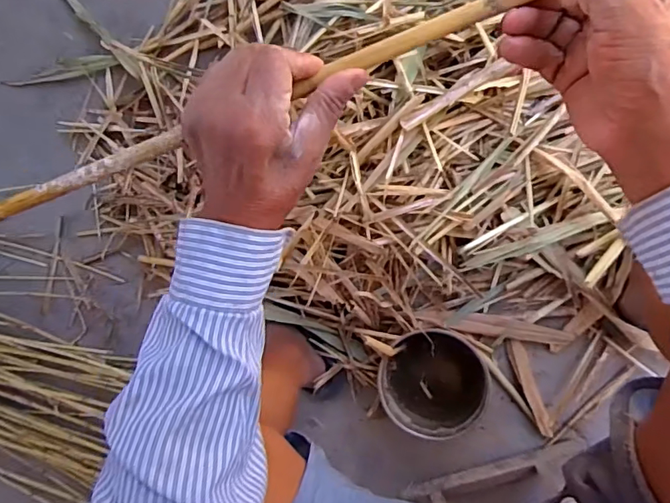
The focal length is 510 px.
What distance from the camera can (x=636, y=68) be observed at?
0.816 feet

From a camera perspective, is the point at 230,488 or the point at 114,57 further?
the point at 114,57

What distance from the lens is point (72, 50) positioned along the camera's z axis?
37.58 inches

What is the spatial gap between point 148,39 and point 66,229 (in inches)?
15.40

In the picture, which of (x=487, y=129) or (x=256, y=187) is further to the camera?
(x=487, y=129)

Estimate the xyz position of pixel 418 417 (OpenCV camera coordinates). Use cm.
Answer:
(12.9, 25.6, 78.5)

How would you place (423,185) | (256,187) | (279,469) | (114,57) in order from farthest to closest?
1. (114,57)
2. (423,185)
3. (279,469)
4. (256,187)

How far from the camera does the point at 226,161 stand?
0.303m

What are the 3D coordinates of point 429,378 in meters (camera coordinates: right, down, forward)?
(0.147, 0.198, 0.791)

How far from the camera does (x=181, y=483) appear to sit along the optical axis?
324mm

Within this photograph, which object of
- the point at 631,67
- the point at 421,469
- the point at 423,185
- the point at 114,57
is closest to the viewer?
the point at 631,67

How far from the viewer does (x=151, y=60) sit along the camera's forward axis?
0.759 meters

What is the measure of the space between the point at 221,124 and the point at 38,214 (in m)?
0.887

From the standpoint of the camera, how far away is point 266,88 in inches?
11.29

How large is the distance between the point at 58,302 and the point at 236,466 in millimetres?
798

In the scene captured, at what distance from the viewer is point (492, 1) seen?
0.297m

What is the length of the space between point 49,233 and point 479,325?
87.4 cm

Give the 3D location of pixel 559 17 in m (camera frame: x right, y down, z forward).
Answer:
(0.139, -0.145, 0.315)

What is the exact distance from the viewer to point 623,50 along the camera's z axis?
249mm

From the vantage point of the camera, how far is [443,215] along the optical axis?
0.728 m

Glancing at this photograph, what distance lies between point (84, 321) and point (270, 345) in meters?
0.420

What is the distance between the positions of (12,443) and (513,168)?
1.047 meters
